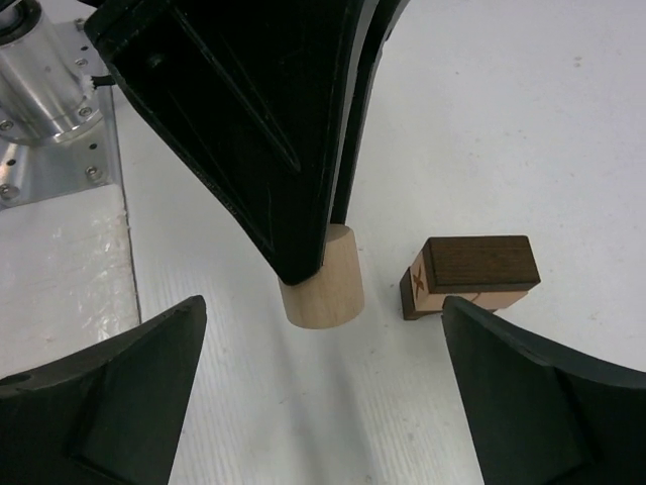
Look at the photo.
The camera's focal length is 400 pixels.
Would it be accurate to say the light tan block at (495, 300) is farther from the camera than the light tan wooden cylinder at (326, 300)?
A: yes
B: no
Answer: A
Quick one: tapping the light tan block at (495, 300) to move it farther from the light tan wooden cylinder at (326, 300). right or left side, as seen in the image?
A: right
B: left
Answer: B
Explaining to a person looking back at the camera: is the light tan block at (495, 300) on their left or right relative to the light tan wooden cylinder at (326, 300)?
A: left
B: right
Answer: A
